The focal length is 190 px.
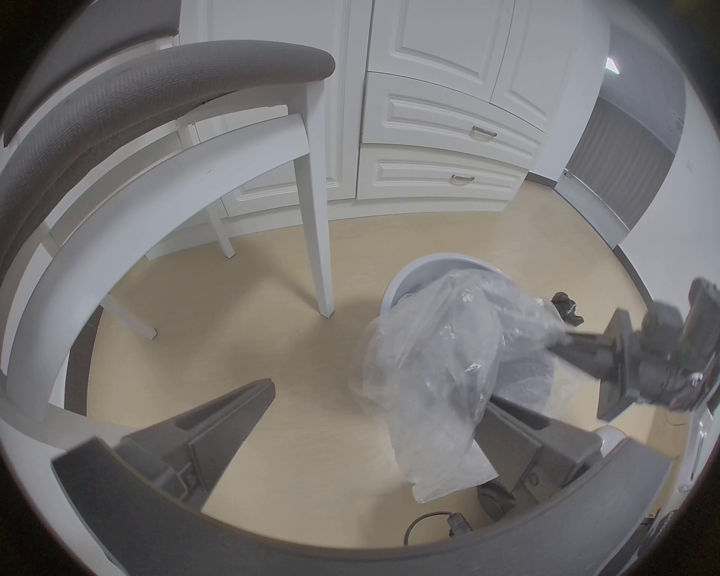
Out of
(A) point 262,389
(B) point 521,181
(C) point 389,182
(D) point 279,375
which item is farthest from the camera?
(B) point 521,181

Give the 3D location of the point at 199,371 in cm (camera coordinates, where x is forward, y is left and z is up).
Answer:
(33.5, 35.7, -18.5)

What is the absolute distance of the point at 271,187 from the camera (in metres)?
0.481

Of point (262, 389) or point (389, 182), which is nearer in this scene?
point (262, 389)

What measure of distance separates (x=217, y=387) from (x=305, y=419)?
7.97 inches

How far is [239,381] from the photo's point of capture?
1.115 feet

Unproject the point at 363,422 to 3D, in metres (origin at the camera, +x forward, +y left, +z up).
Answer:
(0.321, -0.007, -0.252)

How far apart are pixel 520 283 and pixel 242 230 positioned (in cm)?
95.5

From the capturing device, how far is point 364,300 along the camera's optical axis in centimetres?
47.7

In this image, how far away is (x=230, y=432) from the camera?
0.055 m

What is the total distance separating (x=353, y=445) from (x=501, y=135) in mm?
958

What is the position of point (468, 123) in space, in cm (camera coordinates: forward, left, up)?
(41.8, -32.5, 49.3)

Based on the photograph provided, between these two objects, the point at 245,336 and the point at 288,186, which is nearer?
the point at 245,336

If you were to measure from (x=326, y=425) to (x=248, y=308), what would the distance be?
0.321m

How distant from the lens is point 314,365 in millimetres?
378

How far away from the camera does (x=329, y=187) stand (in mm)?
536

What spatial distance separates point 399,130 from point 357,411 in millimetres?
668

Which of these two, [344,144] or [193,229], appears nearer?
[344,144]

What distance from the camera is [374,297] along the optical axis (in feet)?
1.590

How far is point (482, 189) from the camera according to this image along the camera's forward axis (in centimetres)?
67.0

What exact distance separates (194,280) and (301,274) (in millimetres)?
334

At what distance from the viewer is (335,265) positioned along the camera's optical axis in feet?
1.765

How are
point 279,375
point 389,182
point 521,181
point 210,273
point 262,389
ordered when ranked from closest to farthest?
point 262,389 → point 279,375 → point 210,273 → point 389,182 → point 521,181
